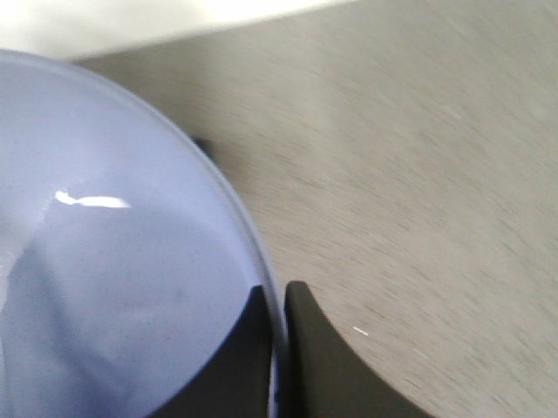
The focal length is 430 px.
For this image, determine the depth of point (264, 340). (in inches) 3.3
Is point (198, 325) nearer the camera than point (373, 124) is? Yes.
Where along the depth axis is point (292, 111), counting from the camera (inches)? 15.4
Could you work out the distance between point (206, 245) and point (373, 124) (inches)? 10.1
